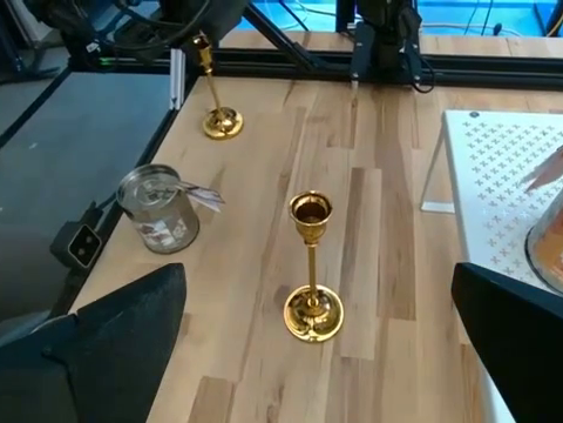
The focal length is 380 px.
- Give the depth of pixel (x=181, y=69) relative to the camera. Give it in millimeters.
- It's roughly 694mm from the lens.
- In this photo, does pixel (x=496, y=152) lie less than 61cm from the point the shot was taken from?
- Yes
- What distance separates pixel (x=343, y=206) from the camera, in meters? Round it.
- Depth: 0.52m.
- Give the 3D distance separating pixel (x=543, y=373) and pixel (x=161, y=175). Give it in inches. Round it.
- Estimated: 18in.
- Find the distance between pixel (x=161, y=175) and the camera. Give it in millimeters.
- It's about 465mm away.
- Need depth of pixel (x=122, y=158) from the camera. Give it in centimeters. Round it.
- It's roughly 189cm from the lens.
